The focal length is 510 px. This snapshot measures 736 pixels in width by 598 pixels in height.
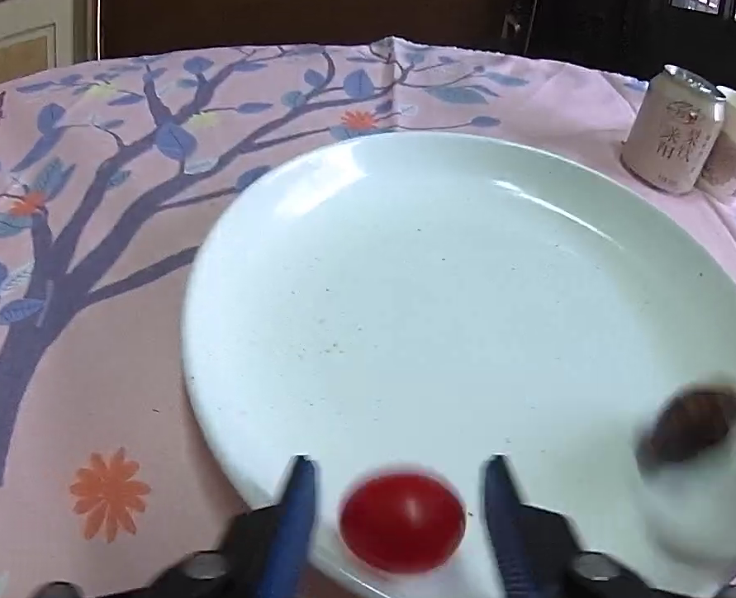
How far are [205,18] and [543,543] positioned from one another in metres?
1.042

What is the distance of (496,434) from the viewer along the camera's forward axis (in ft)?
0.574

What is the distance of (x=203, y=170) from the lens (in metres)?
0.280

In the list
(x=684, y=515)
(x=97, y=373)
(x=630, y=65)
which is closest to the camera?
(x=684, y=515)

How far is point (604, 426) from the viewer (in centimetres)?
18.0

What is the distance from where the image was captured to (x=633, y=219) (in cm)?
25.3

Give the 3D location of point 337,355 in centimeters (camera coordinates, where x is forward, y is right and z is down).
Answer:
(19.2, -1.2, 2.1)

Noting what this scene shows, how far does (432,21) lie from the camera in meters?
0.925

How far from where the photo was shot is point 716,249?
11.44 inches

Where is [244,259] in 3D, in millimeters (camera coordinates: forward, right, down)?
(198, -49, -16)

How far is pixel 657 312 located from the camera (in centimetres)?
22.7

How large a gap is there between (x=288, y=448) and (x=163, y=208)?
0.533 feet

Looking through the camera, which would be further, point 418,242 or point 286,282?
point 418,242

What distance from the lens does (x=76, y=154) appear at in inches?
11.33

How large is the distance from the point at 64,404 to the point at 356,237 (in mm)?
148

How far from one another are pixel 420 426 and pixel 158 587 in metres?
0.118

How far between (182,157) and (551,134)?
0.270 meters

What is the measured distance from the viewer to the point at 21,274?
0.217m

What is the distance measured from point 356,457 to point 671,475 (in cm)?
12.3

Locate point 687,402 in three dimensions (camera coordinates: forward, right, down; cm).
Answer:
(15.9, 11.8, 3.6)

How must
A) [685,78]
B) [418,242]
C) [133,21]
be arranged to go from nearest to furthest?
[418,242]
[685,78]
[133,21]

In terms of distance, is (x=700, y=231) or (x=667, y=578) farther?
(x=700, y=231)

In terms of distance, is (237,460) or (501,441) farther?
(501,441)
